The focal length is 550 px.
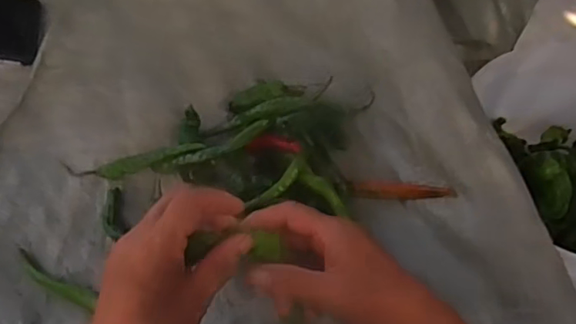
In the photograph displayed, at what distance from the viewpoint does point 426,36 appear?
0.478m

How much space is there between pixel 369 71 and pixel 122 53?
0.823 ft

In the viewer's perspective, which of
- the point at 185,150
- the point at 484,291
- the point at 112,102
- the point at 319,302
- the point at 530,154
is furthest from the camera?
the point at 530,154

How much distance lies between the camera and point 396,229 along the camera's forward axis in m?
0.467

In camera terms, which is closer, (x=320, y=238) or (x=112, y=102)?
(x=320, y=238)

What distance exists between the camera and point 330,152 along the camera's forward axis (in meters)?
0.516

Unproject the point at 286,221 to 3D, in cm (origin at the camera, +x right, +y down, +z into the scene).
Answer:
(-0.1, 4.1, 38.2)

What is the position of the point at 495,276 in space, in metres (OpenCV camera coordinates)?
(0.160, 0.088, 0.423)

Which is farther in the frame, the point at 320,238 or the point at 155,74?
the point at 155,74

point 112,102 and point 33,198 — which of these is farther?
point 112,102

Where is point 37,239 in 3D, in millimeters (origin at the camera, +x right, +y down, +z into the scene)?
(-212, 66, 466)

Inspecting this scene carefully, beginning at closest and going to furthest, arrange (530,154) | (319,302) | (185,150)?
(319,302), (185,150), (530,154)

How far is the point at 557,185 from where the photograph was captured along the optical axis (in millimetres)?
586

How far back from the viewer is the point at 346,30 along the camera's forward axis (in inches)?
20.30

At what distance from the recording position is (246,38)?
0.577 meters

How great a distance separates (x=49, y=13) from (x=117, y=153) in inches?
7.26

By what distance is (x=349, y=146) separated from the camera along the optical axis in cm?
51.4

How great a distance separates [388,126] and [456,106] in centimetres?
6.2

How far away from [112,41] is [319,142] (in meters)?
0.240

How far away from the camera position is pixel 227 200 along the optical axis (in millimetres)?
347

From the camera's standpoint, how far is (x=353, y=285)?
0.355 m

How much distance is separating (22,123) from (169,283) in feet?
0.940

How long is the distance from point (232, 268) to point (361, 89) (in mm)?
236
